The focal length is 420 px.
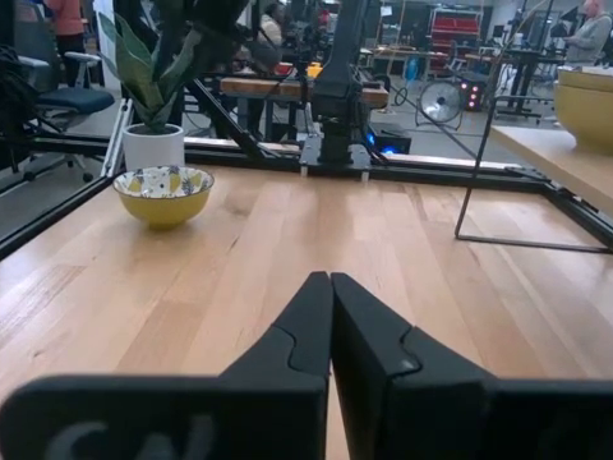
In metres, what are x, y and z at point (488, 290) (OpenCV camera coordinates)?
(0.204, 0.068, 0.471)

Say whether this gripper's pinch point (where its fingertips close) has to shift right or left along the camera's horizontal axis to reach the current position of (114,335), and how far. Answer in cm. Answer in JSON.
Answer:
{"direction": "left", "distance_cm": 17.6}

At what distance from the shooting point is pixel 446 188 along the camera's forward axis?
2.446ft

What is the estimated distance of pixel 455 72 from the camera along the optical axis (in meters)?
4.628

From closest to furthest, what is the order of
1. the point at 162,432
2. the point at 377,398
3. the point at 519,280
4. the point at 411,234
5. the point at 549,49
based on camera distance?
1. the point at 162,432
2. the point at 377,398
3. the point at 519,280
4. the point at 411,234
5. the point at 549,49

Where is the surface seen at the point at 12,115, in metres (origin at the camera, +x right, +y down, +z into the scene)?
(-0.544, -0.211, 0.734)

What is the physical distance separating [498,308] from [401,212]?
9.22 inches

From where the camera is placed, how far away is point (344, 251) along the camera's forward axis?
525mm

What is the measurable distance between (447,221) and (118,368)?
0.489 metres

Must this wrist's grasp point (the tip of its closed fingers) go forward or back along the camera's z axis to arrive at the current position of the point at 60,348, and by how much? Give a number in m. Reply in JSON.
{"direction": "forward", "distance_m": 0.228}

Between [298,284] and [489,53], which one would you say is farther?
[489,53]

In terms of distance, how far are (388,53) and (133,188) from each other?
455.4cm

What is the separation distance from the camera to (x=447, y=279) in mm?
485

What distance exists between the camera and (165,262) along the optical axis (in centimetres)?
46.8

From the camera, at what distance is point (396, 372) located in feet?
0.199

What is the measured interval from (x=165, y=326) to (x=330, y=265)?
0.202m

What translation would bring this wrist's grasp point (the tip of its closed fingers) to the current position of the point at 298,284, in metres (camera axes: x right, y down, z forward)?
(-0.015, 0.040, 0.342)

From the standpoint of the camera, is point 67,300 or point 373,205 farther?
point 373,205

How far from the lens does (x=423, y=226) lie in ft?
1.979

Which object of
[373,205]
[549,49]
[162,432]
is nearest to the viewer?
[162,432]

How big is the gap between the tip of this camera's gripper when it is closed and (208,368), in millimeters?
256

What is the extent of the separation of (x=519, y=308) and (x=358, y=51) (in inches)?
17.89

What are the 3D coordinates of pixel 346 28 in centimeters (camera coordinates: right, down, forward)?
(6.3, -31.6, 64.9)

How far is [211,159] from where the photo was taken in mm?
763

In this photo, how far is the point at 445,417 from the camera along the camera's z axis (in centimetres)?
4.6

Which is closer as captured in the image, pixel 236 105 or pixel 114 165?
pixel 114 165

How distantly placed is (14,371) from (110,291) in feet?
0.376
